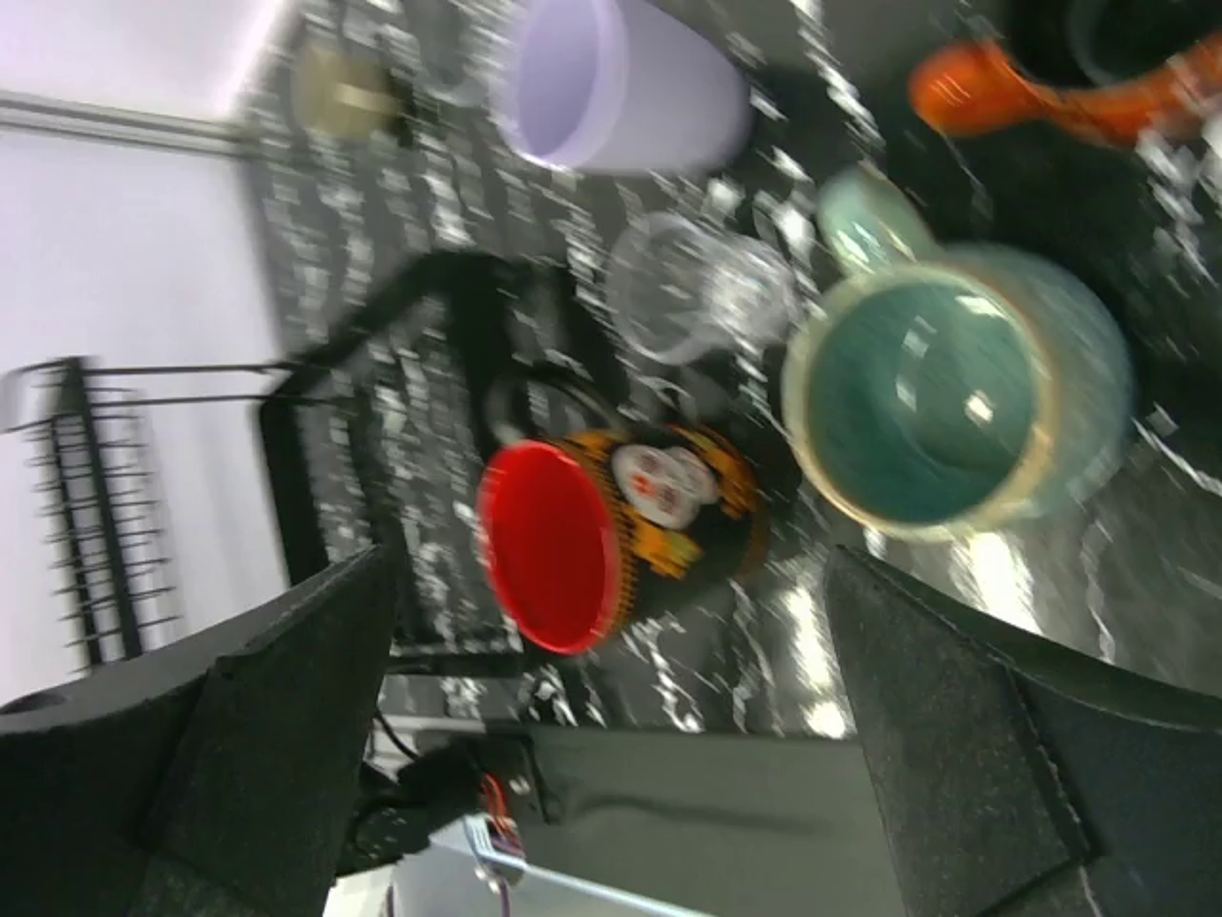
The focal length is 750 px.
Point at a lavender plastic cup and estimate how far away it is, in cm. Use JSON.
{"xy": [608, 86], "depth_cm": 29.8}
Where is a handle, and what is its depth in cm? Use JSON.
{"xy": [875, 230], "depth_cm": 26.5}
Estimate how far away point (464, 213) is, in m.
0.563
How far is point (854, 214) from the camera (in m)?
0.268
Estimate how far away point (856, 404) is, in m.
0.304
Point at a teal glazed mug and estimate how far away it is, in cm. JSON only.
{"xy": [957, 390], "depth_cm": 31.8}
